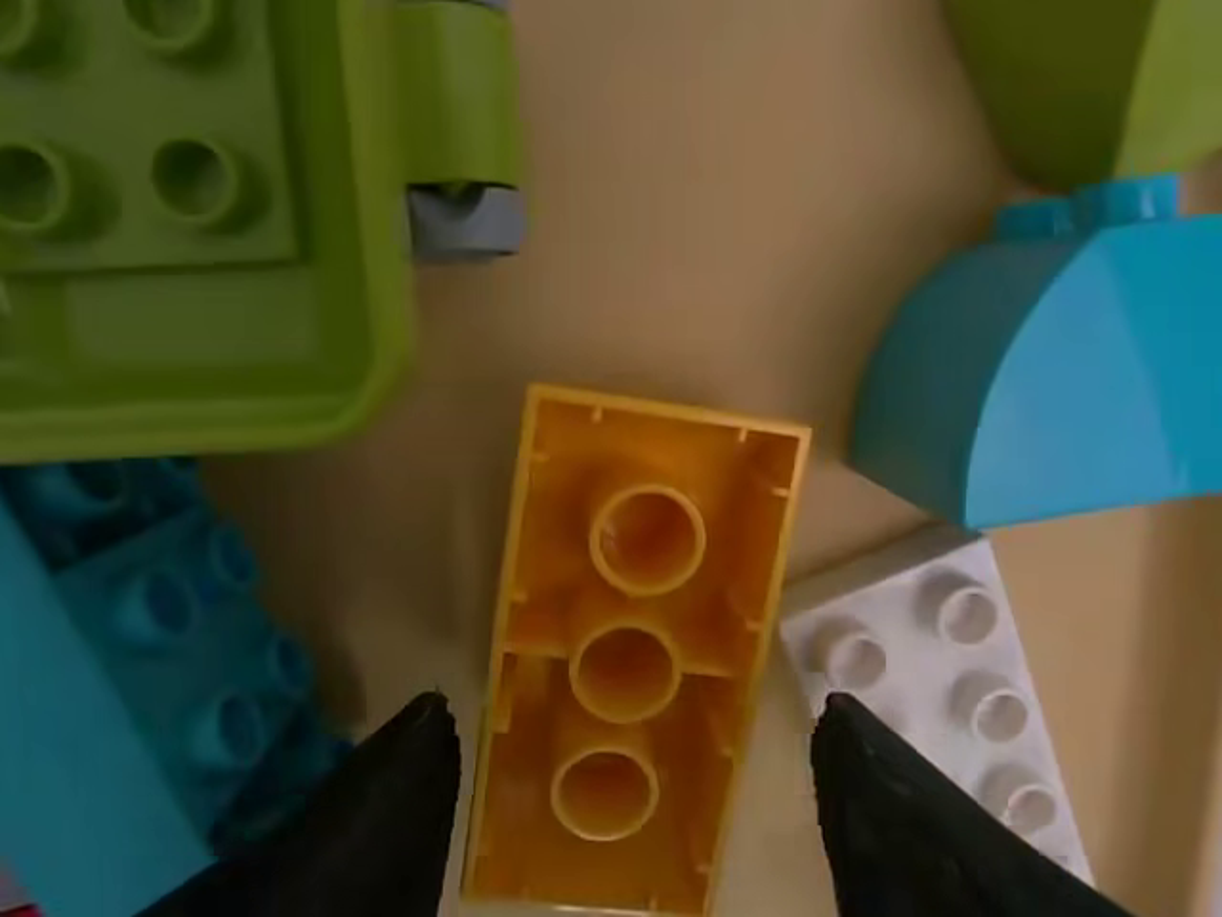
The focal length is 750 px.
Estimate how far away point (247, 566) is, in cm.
9.5
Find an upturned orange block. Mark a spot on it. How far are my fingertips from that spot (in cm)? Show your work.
Where the fingertips would meet: at (631, 736), depth: about 9.5 cm
Upturned orange block: at (627, 673), depth: about 8.6 cm
Forward = object depth - fingertip depth = 8.6 - 9.5 = -0.9 cm
Right of the fingertips: about -0.1 cm
Down from the fingertips: about -1.0 cm
Total distance = sqrt(forward^2 + right^2 + down^2) = sqrt((-0.9)^2 + (-0.1)^2 + (-1.0)^2) = 1.3 cm
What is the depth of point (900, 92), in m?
0.097
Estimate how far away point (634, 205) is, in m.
0.098
